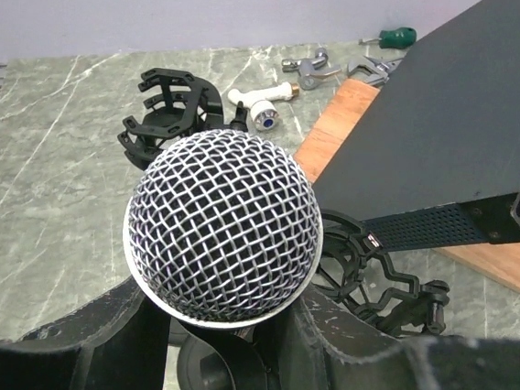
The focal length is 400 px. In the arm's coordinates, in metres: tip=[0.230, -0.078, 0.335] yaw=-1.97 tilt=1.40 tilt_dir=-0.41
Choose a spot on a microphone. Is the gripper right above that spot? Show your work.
Microphone: at (224, 227)
Spot straight below the gripper: (228, 263)
Error right in the picture ≈ -0.003 m
Error up in the picture ≈ -0.014 m, after correcting for the viewing angle (in raw pixels, the point is above the landing spot)
Picture right, in the arm's axes = (cos(yaw), sin(yaw)) = (cos(-1.97), sin(-1.97)) = (-0.389, -0.921)
Picture up, in the arm's axes = (-sin(yaw), cos(yaw)) = (0.921, -0.389)
Move = error right × picture right + error up × picture up = -0.003 × (-0.389, -0.921) + (-0.014) × (0.921, -0.389) = (-0.012, 0.008) m
Goal = tip + move = (0.230, -0.078) + (-0.012, 0.008) = (0.218, -0.070) m
Distance to move = √((-0.012)² + 0.008²) = 0.014 m
Lined up (within 0.02 m)? 0.014 < 0.02, so yes
